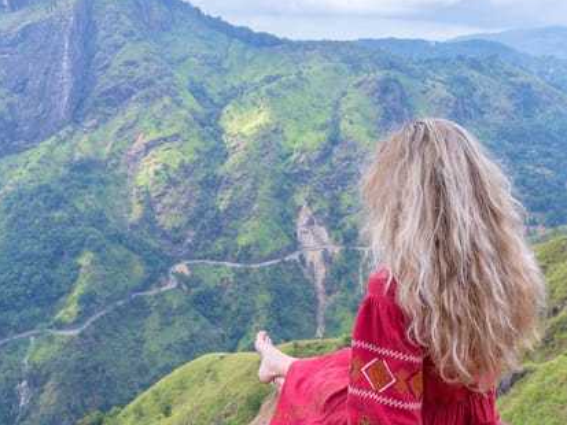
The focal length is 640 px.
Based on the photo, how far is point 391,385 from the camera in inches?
94.9

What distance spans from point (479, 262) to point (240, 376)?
62.7 meters

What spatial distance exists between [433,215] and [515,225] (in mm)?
387

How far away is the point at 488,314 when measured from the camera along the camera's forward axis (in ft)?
7.88

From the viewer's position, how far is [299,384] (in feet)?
11.8

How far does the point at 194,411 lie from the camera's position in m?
61.1

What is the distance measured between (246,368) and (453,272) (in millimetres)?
64410

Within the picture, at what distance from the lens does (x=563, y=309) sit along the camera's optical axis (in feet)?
141

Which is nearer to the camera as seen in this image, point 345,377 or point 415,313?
point 415,313

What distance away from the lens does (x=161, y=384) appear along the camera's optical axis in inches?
2778

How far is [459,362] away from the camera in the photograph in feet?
7.91

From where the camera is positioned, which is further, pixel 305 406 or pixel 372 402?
pixel 305 406

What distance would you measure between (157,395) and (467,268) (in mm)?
70553

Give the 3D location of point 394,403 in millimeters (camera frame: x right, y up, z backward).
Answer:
(436, -750, -2382)

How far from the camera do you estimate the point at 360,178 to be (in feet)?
9.52

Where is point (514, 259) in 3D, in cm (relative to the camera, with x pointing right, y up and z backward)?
(94, -20, -252)

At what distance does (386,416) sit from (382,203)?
872mm

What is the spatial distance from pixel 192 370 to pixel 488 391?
7005 centimetres

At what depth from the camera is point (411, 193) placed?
248cm

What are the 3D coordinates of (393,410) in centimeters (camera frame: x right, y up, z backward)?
(43, -77, -237)

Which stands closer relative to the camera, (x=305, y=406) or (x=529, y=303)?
(x=529, y=303)
